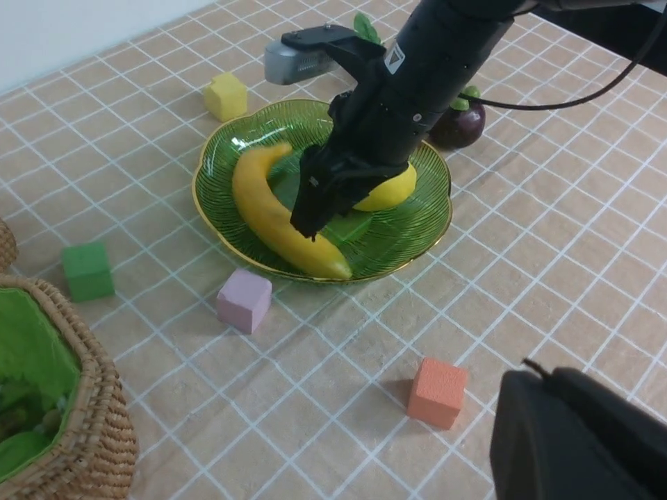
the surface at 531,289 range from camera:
59.5cm
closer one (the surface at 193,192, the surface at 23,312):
the surface at 23,312
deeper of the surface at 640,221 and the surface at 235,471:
the surface at 640,221
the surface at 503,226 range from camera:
64.3cm
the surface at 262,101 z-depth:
73.6cm
